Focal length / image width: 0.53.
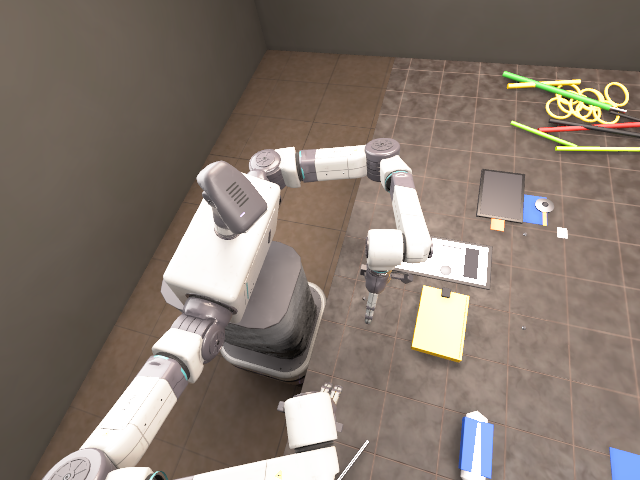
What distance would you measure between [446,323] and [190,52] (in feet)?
7.375

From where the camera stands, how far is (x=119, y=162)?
1868 mm

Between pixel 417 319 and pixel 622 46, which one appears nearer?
pixel 417 319

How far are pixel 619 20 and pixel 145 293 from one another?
353.9 cm

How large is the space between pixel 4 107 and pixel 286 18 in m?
2.283

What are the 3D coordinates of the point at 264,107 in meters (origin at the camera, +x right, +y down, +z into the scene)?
(-0.453, -1.081, 2.831)

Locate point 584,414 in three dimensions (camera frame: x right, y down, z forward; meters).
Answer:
(0.699, 0.461, 0.917)

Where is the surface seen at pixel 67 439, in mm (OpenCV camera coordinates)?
(-1286, 1016, 1769)

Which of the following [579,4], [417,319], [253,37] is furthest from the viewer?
[253,37]

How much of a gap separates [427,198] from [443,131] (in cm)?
35.5

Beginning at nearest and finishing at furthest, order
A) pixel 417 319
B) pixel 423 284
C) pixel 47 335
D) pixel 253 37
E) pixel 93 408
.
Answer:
pixel 417 319 → pixel 423 284 → pixel 47 335 → pixel 93 408 → pixel 253 37

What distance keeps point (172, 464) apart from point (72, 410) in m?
0.653

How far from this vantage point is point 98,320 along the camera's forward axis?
192.6 centimetres

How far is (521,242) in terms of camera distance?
117.4 cm

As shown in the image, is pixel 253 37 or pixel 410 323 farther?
pixel 253 37

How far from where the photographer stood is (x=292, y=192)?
2.370 meters

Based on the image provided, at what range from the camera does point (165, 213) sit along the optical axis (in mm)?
2293

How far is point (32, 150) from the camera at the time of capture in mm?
1440

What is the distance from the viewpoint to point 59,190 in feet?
5.184

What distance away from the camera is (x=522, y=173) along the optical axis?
4.292ft

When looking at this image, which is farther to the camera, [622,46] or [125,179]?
[622,46]

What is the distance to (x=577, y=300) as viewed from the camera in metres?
1.060

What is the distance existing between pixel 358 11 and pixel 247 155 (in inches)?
56.25
